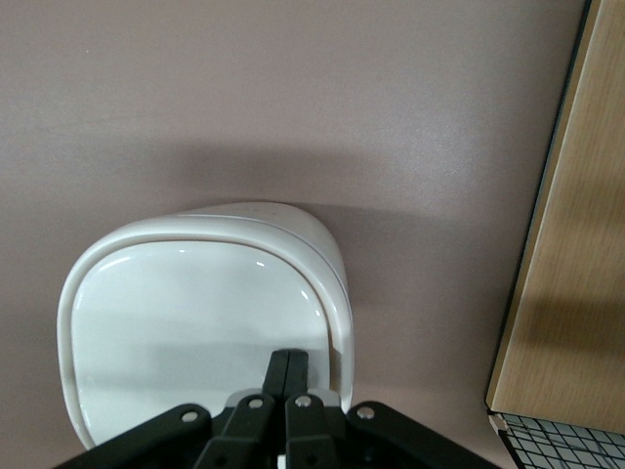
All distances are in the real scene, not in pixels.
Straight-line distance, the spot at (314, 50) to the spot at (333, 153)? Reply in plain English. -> Somewhere around 71 mm.
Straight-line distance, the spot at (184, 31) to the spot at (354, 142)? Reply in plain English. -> Somewhere around 142 mm.
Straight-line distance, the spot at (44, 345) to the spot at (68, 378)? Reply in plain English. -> Somewhere around 197 mm.
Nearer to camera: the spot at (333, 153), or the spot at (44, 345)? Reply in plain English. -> the spot at (333, 153)
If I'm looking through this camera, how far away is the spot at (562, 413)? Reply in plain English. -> Depth: 279 mm.
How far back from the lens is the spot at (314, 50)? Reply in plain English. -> The spot at (314, 50) sits about 258 mm away.
